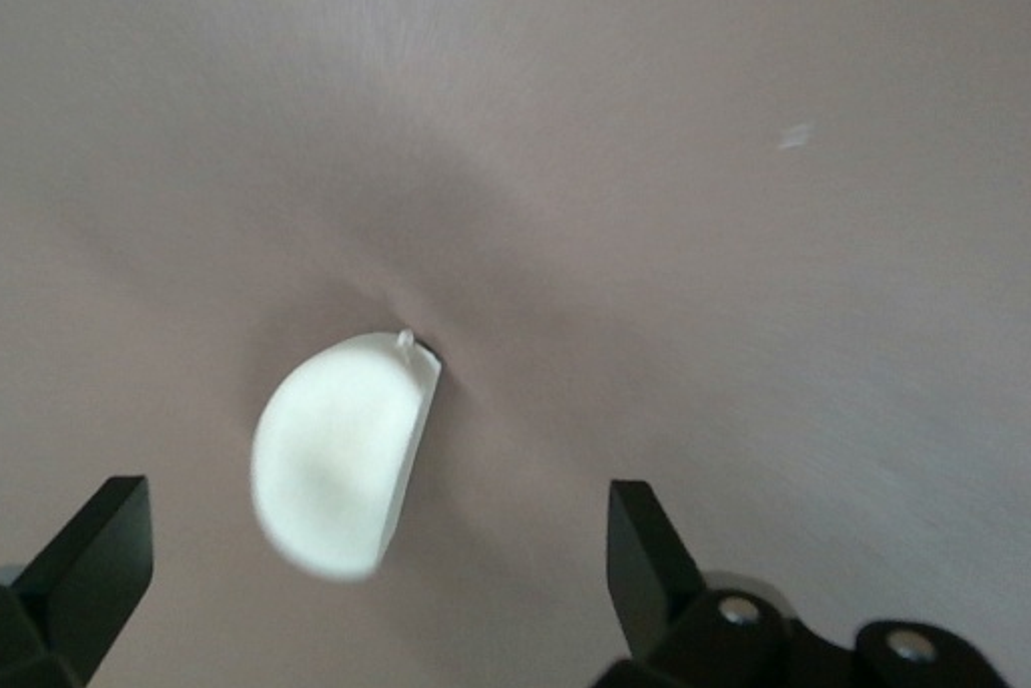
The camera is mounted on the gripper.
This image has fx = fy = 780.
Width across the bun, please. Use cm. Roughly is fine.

4 centimetres

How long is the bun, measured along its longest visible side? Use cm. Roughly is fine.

7 centimetres

